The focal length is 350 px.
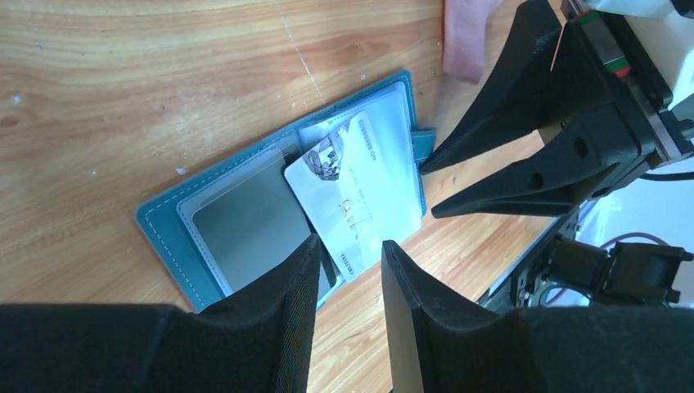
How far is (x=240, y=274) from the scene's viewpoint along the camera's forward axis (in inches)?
6.11

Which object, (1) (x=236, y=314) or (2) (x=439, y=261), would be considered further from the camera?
(2) (x=439, y=261)

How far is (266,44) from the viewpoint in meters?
0.149

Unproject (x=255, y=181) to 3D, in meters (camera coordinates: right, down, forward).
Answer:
(-0.042, -0.008, 0.152)

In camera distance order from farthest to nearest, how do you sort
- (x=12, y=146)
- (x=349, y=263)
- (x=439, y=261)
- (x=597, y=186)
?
(x=439, y=261)
(x=349, y=263)
(x=597, y=186)
(x=12, y=146)

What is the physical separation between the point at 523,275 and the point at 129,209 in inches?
16.62

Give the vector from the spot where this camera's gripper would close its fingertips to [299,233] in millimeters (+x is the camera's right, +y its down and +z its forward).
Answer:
(-26, -2, 25)

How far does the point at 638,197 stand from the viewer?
65.8 cm

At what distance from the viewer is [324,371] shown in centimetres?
23.0

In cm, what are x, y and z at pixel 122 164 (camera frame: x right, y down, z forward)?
(-8.2, -1.3, 12.5)

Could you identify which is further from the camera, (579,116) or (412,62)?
(412,62)

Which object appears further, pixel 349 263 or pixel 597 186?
pixel 349 263

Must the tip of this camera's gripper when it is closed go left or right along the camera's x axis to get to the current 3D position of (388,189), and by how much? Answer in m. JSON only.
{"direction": "right", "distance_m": 0.021}

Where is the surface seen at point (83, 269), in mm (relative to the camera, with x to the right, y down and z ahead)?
(-96, 25, 125)

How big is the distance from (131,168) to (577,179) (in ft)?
0.563

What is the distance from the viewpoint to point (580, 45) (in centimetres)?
13.5

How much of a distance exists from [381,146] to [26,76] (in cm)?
14.4

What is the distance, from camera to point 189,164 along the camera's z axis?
0.140m

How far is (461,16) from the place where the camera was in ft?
0.716

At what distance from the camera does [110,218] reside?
0.414 feet

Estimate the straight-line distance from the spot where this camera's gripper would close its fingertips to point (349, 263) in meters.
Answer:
0.056

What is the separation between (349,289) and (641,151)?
16.4cm

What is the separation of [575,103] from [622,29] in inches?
1.35

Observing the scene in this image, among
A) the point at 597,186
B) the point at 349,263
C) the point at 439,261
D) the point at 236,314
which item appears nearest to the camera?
the point at 236,314

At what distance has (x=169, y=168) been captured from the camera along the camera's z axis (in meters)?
0.136

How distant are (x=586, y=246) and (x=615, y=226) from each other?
1.151 ft

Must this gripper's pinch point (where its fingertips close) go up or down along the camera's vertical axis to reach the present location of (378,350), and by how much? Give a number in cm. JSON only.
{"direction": "down", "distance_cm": 9.5}
